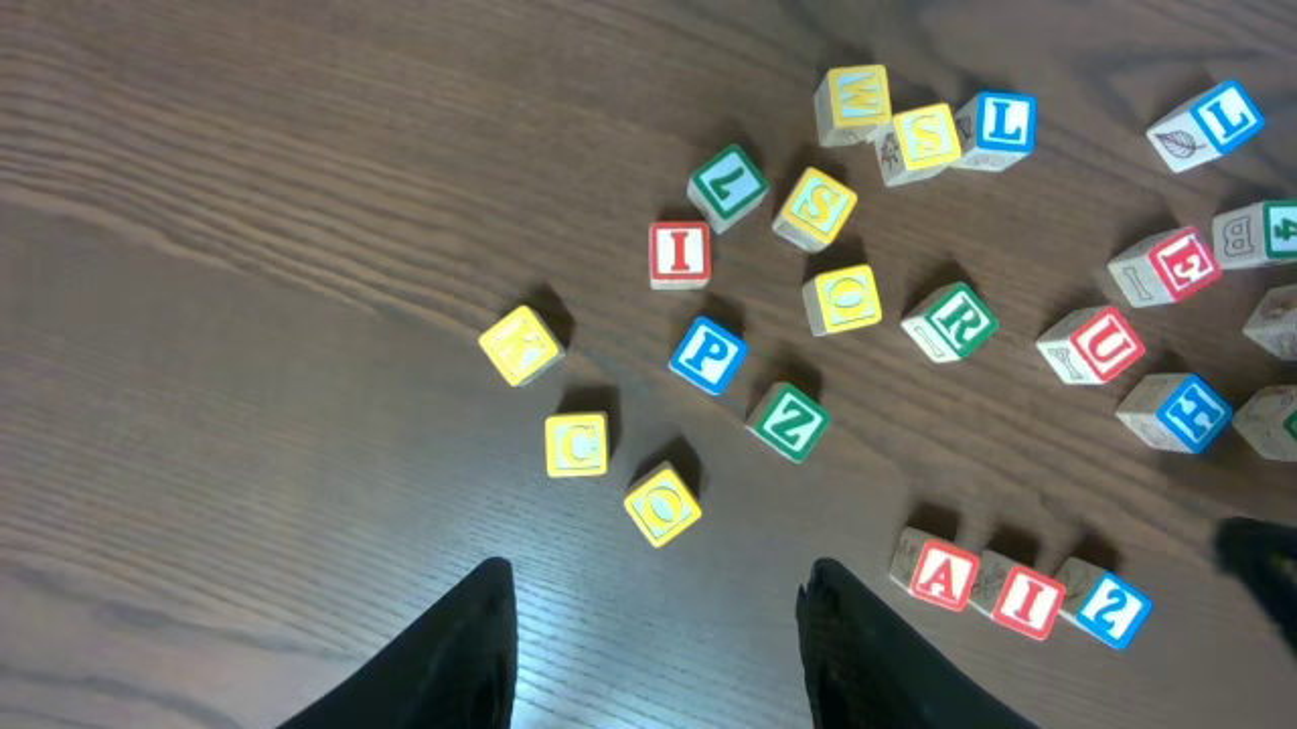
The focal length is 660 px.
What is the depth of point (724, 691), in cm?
35.5
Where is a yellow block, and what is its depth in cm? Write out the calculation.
Location: (663, 509)
Edge pixels: (643, 481), (680, 531)
Apparent span = √((680 - 643)² + (531 - 481)²) = 62 px
Physical span ≈ 3.1 cm
Distance from the camera = focal length × physical span / apparent span = 660 × 3.1 / 62 = 33.0 cm
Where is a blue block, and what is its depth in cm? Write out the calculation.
Location: (710, 355)
Edge pixels: (693, 381), (725, 330)
Apparent span = √((725 - 693)² + (381 - 330)²) = 60 px
Physical span ≈ 3.0 cm
Distance from the camera = focal length × physical span / apparent span = 660 × 3.0 / 60 = 33.0 cm
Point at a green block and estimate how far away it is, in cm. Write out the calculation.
Location: (791, 418)
Edge pixels: (760, 400), (818, 442)
Apparent span = √((818 - 760)² + (442 - 400)²) = 72 px
Physical span ≈ 3.6 cm
Distance from the camera = focal length × physical span / apparent span = 660 × 3.6 / 72 = 33.0 cm
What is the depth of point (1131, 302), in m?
0.362
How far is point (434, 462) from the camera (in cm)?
35.7
